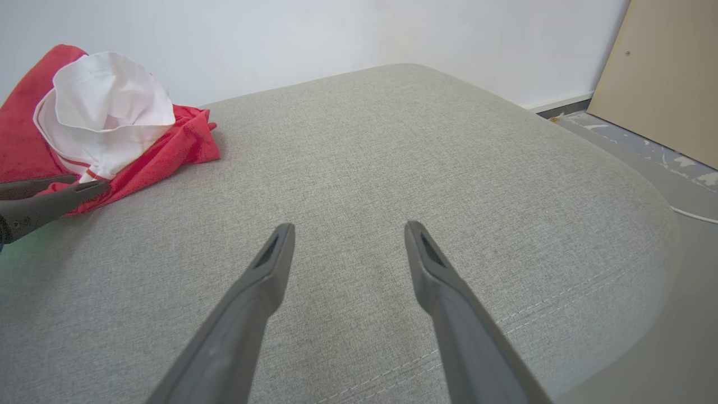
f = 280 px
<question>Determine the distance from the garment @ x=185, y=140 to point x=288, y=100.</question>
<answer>17.9 cm</answer>
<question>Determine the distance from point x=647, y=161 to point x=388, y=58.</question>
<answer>74.0 cm</answer>
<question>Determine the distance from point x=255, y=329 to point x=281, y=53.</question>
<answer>66.3 cm</answer>
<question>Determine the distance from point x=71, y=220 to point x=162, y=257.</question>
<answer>11.2 cm</answer>
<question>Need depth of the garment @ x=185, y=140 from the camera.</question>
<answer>24.4 cm</answer>
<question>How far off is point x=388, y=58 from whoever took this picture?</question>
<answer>65.6 cm</answer>
